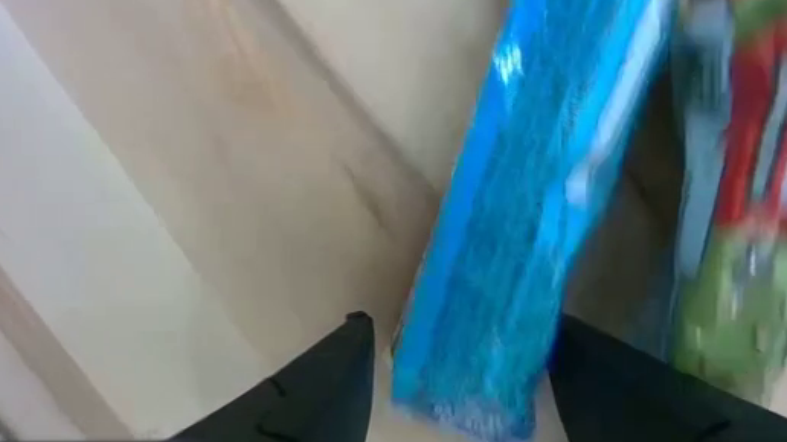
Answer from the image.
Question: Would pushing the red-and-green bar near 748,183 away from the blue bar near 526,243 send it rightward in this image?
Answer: yes

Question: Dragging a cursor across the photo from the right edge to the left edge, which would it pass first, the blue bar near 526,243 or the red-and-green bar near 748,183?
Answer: the red-and-green bar

